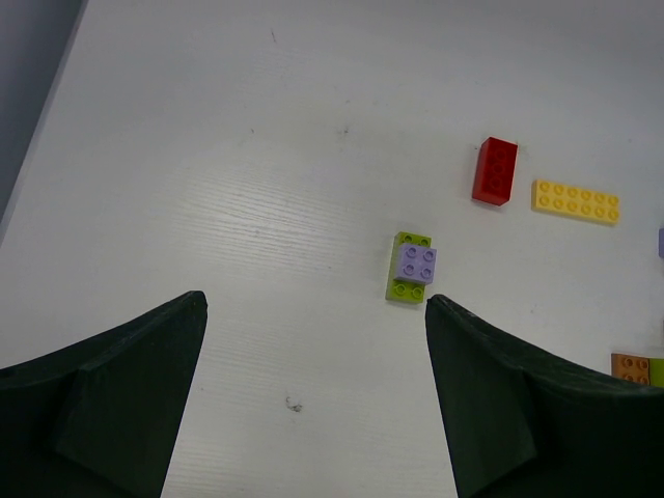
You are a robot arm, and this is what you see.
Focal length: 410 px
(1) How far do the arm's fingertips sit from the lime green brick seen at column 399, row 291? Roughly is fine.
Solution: 24 cm
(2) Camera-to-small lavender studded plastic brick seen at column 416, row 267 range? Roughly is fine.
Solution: 36 cm
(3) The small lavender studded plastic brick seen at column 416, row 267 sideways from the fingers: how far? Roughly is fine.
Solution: 8 cm to the right
